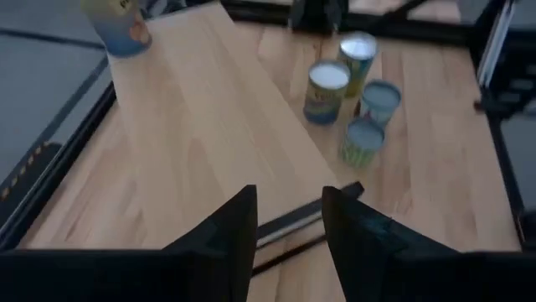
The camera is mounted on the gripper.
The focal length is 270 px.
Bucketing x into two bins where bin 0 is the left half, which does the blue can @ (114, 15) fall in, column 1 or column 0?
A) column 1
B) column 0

B)

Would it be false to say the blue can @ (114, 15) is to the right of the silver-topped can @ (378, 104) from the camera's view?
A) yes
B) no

A)

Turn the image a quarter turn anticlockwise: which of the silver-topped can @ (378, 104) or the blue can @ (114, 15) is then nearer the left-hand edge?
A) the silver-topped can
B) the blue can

B)

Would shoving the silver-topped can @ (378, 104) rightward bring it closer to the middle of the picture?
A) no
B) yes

A)

